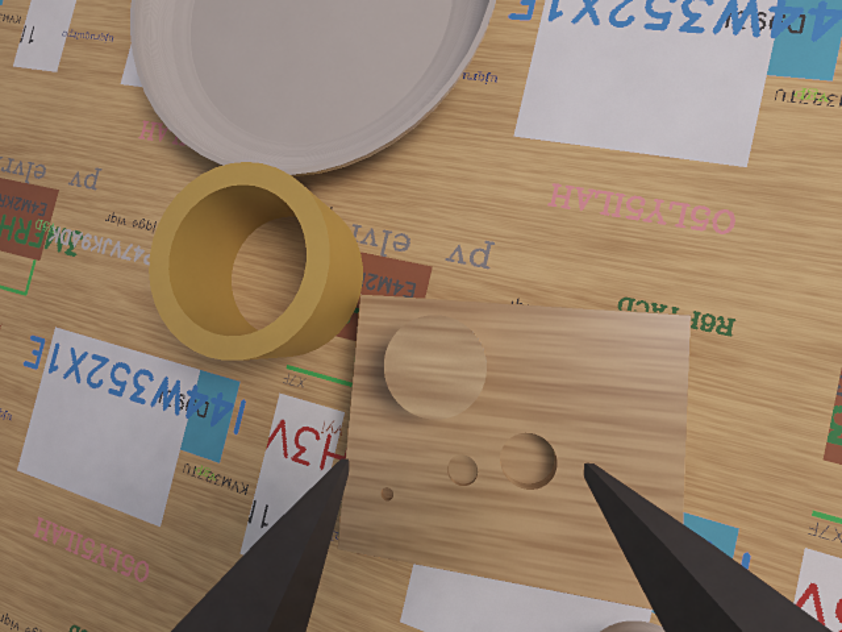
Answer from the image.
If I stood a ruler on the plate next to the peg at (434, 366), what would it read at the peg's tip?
approximately 2.4 centimetres
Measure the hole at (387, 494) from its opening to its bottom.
approximately 0.4 centimetres
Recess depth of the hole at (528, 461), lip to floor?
approximately 0.8 centimetres
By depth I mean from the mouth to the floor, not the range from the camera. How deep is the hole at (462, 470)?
approximately 0.3 centimetres
